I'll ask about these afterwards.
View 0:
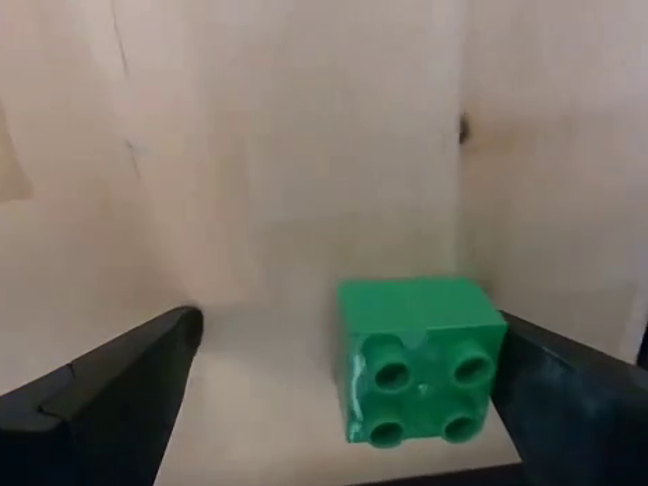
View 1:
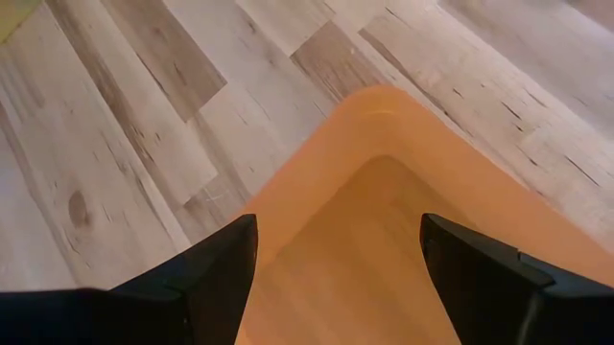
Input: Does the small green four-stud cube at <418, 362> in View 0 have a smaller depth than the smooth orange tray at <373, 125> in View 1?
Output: yes
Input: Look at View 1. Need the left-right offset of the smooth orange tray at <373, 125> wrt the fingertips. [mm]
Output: 19 millimetres to the right
